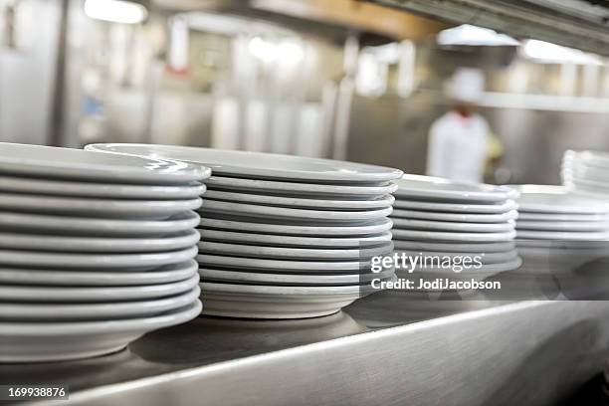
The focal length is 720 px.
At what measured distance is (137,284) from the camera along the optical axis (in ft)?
1.86

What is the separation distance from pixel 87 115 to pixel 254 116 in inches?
48.0

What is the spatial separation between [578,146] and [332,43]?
7.79 feet

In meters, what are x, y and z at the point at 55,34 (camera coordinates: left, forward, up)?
(1.18, 3.42, 0.80)

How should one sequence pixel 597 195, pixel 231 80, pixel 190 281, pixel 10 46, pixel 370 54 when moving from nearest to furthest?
pixel 190 281 < pixel 597 195 < pixel 10 46 < pixel 231 80 < pixel 370 54

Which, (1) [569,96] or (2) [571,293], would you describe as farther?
(1) [569,96]

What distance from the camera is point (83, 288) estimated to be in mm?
542

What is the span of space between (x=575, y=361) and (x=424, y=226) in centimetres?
38

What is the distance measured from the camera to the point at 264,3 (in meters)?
4.17

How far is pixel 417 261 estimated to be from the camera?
0.94 metres

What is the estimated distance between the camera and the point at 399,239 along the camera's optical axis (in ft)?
3.10

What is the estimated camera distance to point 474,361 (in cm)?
90

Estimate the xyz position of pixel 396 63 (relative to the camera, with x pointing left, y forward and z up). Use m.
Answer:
(-0.80, 6.28, 1.22)

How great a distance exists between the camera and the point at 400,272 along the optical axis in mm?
936

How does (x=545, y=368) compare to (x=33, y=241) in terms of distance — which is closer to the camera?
(x=33, y=241)

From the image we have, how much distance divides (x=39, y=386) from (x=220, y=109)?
398 centimetres

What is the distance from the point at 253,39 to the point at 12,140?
5.79 feet

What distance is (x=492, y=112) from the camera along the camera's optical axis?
20.9ft

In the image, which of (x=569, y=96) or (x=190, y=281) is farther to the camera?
(x=569, y=96)

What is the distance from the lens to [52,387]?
0.53 meters

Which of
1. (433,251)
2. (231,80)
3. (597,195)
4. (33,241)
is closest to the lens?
(33,241)

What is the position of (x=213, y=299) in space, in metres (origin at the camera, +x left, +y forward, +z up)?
(0.10, 0.76, -0.10)

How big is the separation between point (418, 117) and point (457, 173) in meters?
0.67
